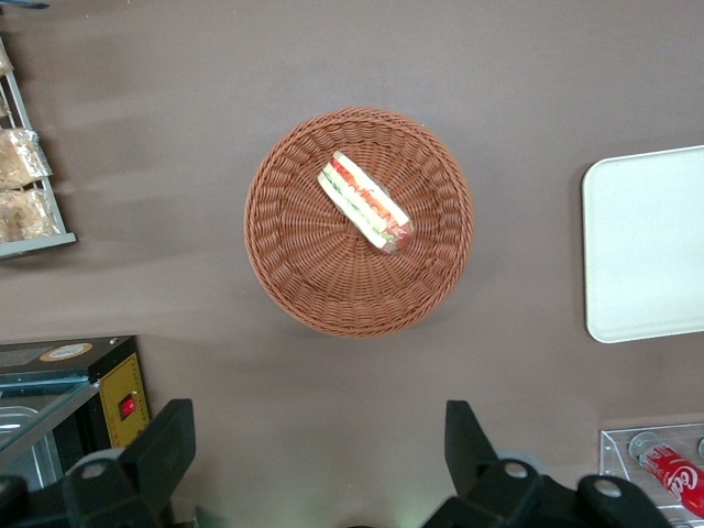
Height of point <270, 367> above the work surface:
0.0 cm.
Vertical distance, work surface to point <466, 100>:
0.0 cm.
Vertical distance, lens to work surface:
60.1 cm.
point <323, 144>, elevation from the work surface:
2.6 cm.
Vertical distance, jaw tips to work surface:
45.1 cm.
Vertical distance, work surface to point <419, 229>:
1.6 cm.
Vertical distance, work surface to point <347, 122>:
5.2 cm.
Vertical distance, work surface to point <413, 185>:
1.7 cm.
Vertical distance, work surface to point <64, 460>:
14.1 cm.
